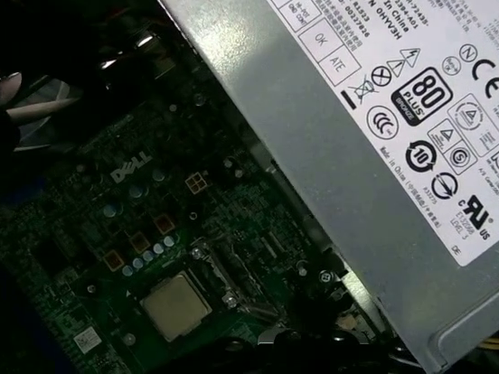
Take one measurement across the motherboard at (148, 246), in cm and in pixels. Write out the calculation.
True span ≈ 16.2 cm
Edges: (37, 315), (267, 174)
Span in pixels = √((267 - 37)² + (315 - 174)²) = 270 px
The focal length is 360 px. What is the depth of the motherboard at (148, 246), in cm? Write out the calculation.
Depth = focal length · true span / span in pixels = 360 · 16.2 / 270 = 21.6 cm
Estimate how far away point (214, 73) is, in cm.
7.8
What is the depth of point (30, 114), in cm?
14.3
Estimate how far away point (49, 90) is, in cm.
15.7
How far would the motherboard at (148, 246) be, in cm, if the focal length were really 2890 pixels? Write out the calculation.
Depth = focal length · true span / span in pixels = 2890 · 16.2 / 270 = 173.4 cm
